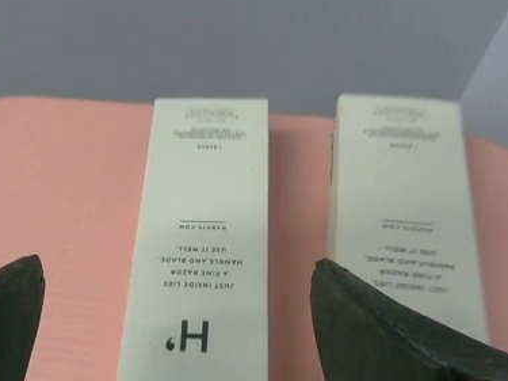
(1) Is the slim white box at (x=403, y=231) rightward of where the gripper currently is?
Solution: Yes
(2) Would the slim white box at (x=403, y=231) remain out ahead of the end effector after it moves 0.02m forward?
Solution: Yes
